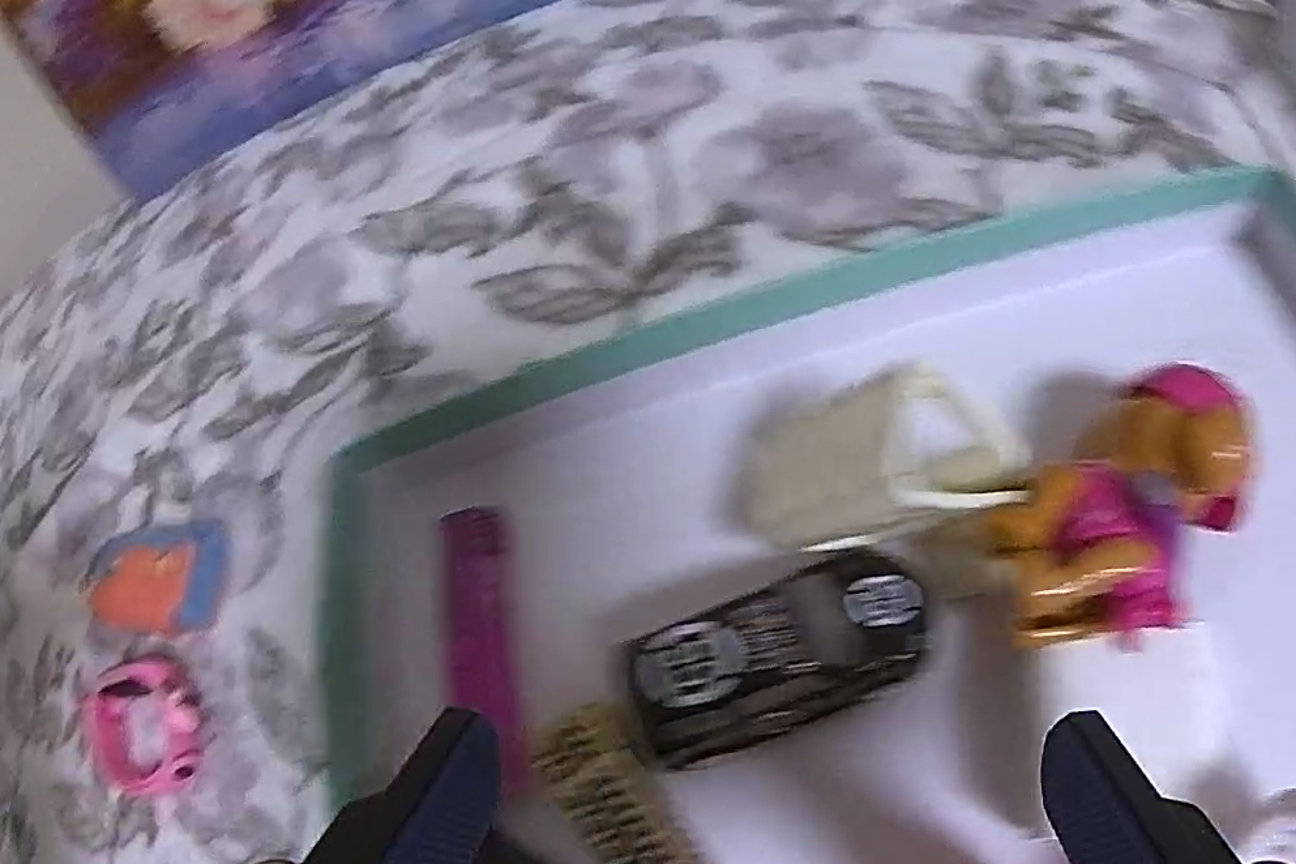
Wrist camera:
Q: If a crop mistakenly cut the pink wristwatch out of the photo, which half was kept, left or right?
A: right
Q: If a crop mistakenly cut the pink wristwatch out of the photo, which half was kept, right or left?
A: right
